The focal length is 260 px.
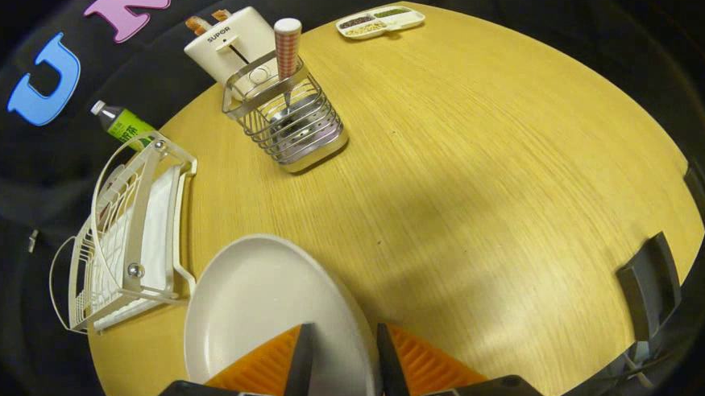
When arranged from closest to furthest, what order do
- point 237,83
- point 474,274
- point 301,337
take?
point 301,337 < point 474,274 < point 237,83

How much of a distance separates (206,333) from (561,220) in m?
0.301

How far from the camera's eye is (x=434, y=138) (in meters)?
0.206

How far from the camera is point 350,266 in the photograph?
0.575ft

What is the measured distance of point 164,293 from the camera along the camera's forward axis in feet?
0.630

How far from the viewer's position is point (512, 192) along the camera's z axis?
15.9 centimetres

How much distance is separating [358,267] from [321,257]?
3.1cm

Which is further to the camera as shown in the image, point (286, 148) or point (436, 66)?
point (436, 66)

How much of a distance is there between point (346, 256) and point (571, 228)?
162 millimetres

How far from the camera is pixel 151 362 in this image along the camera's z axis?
200 mm

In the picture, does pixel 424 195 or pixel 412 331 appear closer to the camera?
pixel 412 331

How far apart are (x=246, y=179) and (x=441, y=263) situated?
219mm

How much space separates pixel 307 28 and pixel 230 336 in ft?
2.531

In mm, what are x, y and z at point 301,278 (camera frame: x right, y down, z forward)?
(-32, 58, 158)

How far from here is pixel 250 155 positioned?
0.292 meters

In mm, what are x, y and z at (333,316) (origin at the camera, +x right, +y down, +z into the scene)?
(-11, 77, 136)

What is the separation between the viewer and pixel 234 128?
347 millimetres

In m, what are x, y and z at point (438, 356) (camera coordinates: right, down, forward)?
(0.039, 0.079, 0.091)

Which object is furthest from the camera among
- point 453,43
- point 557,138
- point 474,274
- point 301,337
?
point 453,43

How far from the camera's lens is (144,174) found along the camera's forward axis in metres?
0.238

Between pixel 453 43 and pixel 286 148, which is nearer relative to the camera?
pixel 286 148

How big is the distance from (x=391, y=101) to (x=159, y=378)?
47.1 centimetres

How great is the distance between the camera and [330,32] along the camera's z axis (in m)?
0.436
